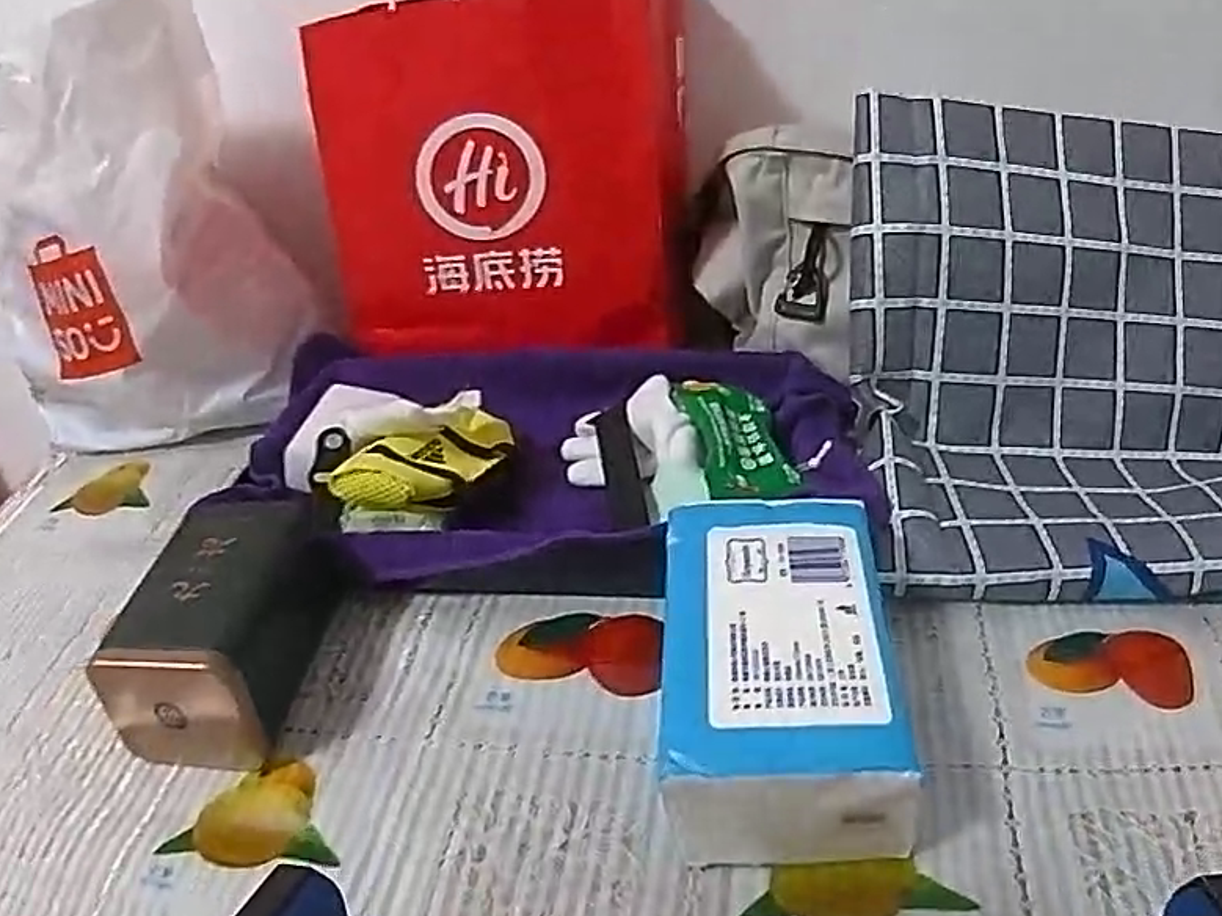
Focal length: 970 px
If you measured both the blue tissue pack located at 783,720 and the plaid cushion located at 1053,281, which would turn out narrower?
blue tissue pack
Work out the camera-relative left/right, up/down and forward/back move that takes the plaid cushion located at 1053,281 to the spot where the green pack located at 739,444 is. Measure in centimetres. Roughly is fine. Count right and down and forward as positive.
-19, 11, -2
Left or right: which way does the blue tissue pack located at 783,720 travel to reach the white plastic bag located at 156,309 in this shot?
left
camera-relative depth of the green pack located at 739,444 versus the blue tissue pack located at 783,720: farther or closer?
farther
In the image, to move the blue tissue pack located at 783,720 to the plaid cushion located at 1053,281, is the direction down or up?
up
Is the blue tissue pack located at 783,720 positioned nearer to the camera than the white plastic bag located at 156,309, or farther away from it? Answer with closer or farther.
closer
